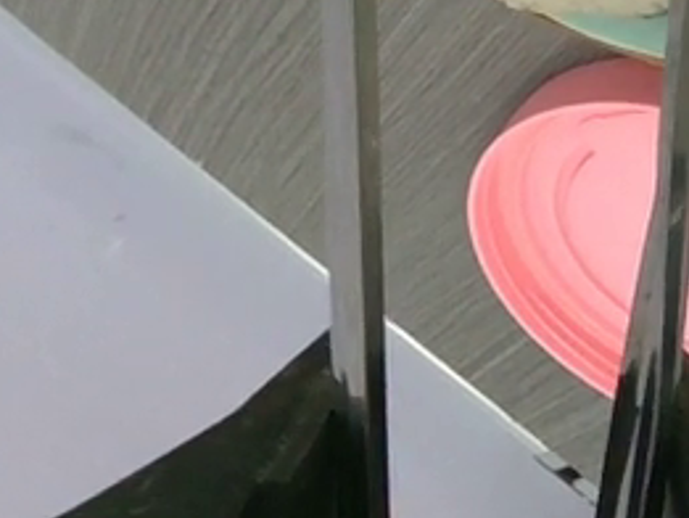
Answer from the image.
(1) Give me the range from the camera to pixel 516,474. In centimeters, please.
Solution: It's 50.8cm away.
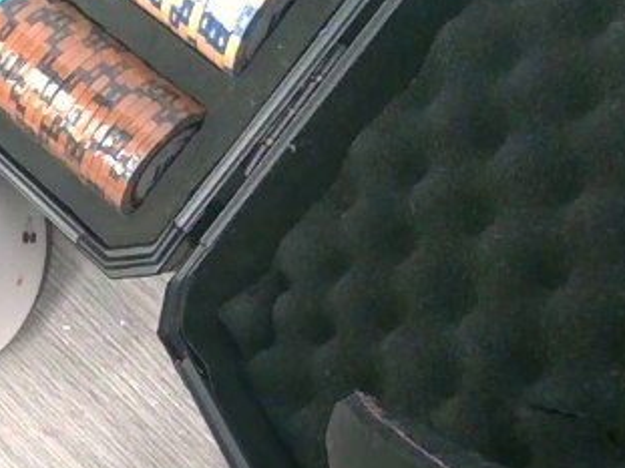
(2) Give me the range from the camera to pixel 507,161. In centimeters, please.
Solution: It's 21.5cm away.
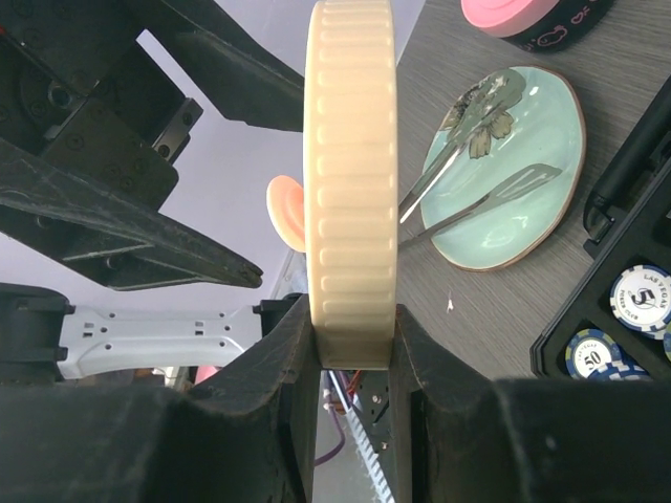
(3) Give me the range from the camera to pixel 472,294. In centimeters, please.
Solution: It's 44.6cm away.
